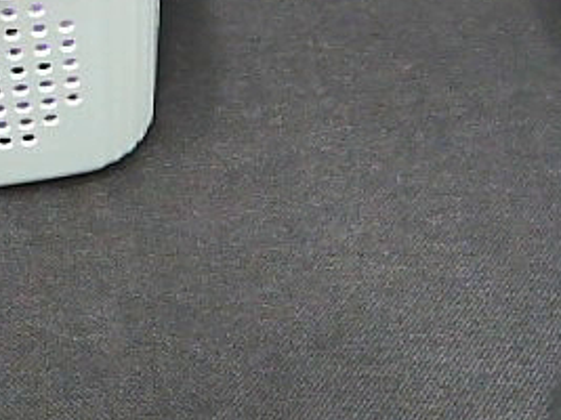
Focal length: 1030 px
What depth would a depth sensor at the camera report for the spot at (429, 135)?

47.1 cm

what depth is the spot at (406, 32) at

51.2 cm

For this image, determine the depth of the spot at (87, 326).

39.8 cm

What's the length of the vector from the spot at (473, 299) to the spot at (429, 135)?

8.5 cm

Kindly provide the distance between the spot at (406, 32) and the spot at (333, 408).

20.6 cm

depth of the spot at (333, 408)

38.7 cm

